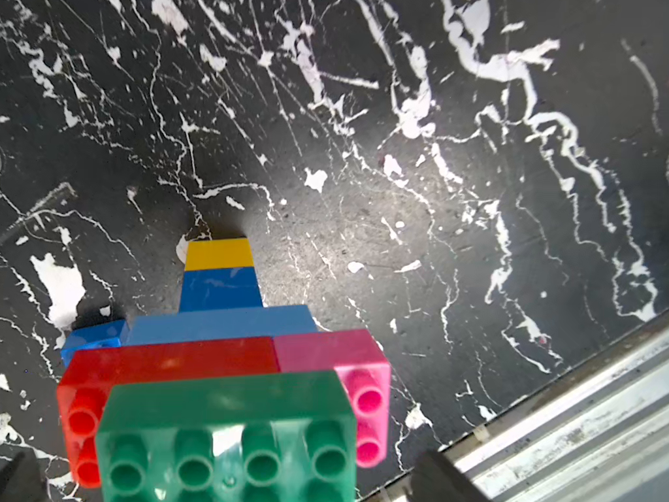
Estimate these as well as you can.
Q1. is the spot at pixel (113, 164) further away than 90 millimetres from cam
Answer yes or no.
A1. yes

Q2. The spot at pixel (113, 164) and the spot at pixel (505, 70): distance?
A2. approx 19.8 centimetres

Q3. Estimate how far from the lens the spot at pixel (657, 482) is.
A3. It's roughly 35.1 centimetres from the lens.

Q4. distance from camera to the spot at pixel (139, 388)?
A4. The depth is 11.0 centimetres.

